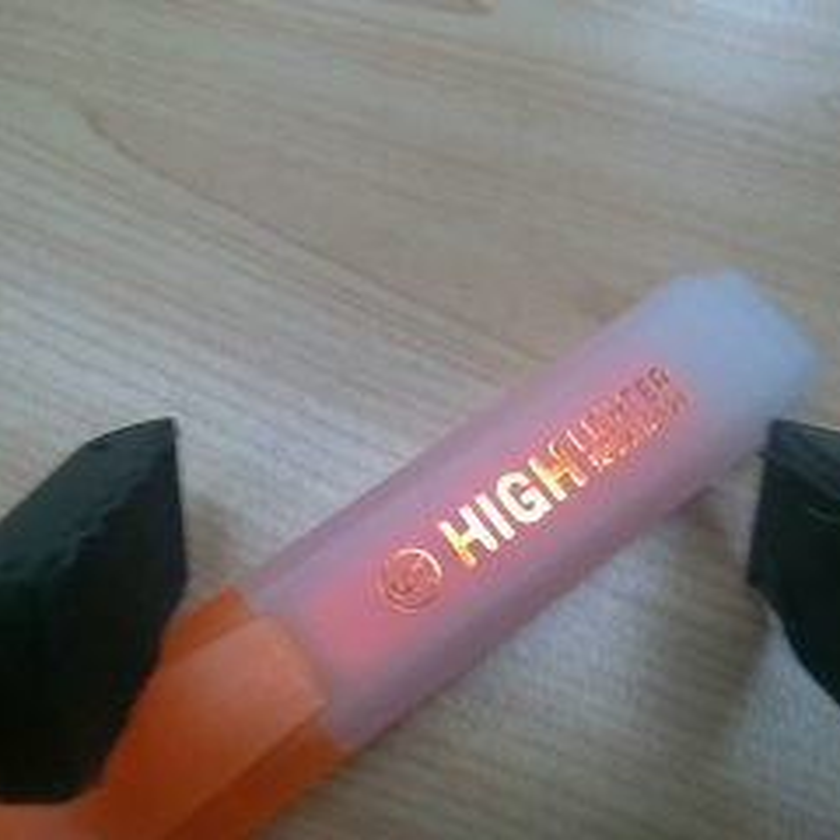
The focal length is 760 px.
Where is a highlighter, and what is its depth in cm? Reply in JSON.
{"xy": [316, 649], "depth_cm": 7.9}
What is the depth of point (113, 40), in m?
0.139
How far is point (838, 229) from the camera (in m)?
0.126
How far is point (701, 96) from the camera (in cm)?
13.6
